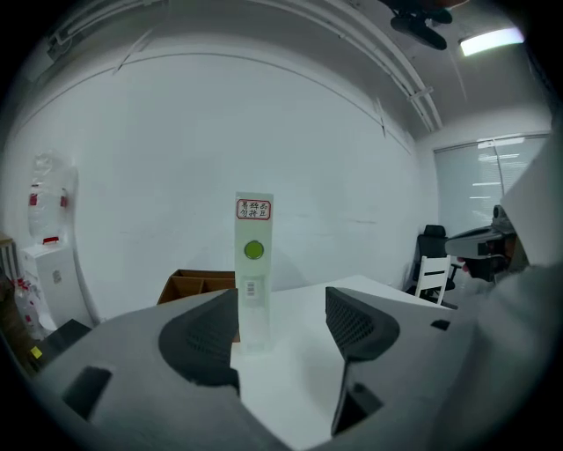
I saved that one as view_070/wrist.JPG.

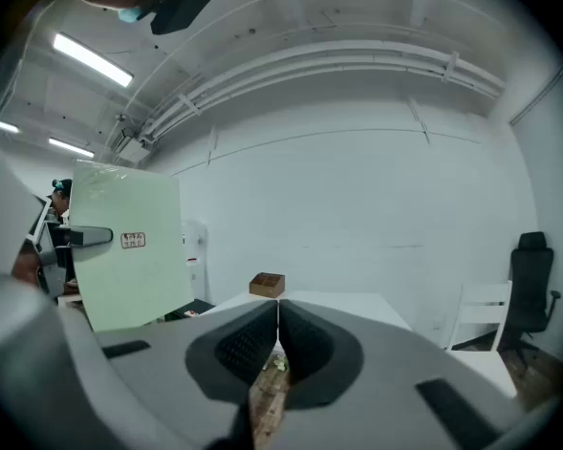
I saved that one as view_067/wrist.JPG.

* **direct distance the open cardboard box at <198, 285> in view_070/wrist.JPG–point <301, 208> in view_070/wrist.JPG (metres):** 0.574
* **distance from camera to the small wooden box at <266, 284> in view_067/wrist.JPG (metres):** 0.881
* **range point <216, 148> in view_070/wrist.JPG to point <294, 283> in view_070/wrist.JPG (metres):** 0.801
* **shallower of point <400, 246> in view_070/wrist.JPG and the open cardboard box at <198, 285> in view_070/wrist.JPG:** open cardboard box at <198, 285> in view_070/wrist.JPG
